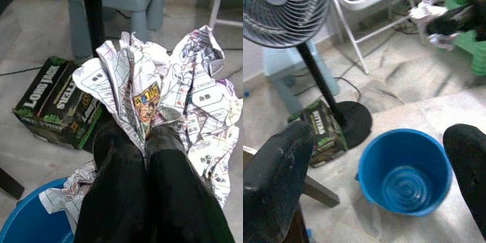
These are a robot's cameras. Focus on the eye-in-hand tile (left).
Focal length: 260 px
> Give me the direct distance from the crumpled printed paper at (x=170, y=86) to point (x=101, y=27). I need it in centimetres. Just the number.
50.2
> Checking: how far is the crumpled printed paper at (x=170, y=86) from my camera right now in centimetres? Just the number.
10.3
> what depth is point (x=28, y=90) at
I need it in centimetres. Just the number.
76.2
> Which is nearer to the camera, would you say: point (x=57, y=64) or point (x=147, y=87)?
point (x=147, y=87)
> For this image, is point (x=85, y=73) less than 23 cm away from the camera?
Yes.
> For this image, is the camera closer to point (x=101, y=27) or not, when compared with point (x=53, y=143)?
Yes.
